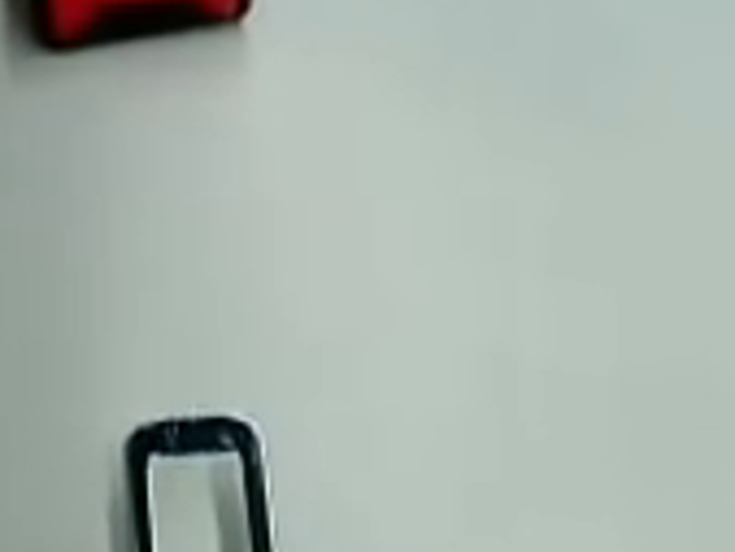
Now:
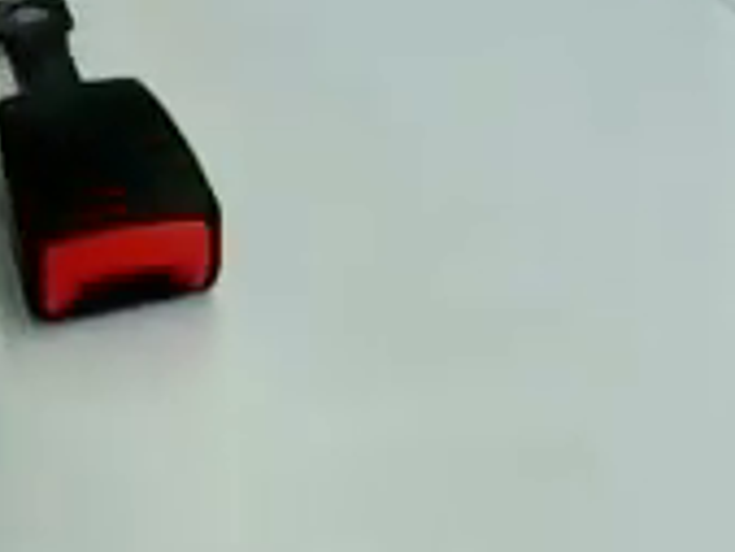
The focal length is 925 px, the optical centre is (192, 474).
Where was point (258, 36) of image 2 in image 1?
out of view
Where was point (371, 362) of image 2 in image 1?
[398, 119]
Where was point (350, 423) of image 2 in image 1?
[354, 174]
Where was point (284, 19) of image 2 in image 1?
out of view
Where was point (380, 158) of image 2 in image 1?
out of view
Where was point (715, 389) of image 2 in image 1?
out of view
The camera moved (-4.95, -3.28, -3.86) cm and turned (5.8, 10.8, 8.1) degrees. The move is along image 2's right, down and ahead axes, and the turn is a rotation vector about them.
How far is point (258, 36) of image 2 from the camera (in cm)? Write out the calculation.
Same point in image 1: out of view, so can't triangulate
Estimated depth ≈ 32.3 cm
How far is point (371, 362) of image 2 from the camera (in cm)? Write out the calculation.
Same point in image 1: (398, 119)
Lens distortion: too large to triangulate
Estimated depth ≈ 24.3 cm
